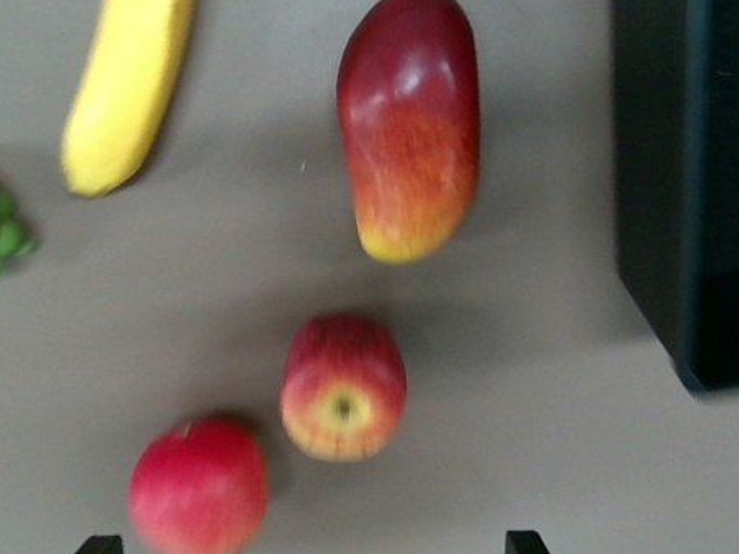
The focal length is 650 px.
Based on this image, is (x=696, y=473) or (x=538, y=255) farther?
(x=696, y=473)

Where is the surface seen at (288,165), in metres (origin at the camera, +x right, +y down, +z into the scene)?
(-0.041, -0.057, 0.331)

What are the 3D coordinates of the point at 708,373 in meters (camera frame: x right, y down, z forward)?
(0.146, 0.042, 0.277)

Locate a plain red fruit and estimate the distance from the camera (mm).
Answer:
(198,488), 338 mm

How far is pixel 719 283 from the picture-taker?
13.61 inches

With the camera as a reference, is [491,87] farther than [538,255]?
No

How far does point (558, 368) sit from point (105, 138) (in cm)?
27.4

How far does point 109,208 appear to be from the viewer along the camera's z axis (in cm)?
33.7

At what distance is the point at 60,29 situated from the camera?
304mm

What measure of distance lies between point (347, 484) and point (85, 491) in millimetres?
170

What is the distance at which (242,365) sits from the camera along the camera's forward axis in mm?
375

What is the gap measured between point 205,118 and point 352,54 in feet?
0.287

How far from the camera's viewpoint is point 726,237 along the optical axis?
13.83 inches

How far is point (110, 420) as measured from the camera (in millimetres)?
388

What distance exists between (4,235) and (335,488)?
0.244m

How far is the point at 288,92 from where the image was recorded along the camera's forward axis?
0.318 metres

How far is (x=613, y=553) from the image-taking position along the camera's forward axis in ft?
1.443

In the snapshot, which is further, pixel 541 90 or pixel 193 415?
pixel 193 415
